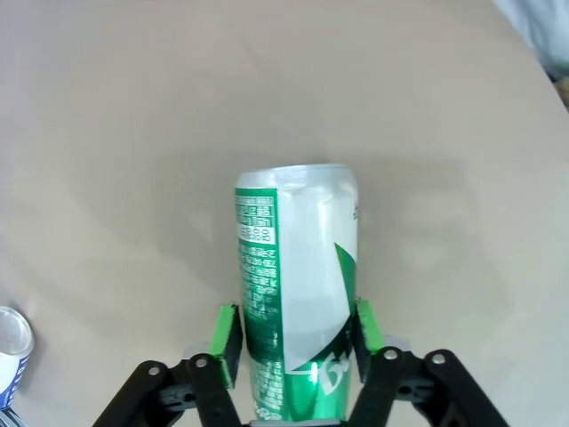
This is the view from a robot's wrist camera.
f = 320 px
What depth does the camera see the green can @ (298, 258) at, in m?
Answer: 0.115 m.
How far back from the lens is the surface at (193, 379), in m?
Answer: 0.094 m.
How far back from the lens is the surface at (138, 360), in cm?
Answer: 19.5 cm.
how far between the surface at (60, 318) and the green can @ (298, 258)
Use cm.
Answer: 20.2 cm.
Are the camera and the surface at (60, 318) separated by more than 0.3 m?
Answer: No.
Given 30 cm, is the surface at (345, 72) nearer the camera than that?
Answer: Yes.
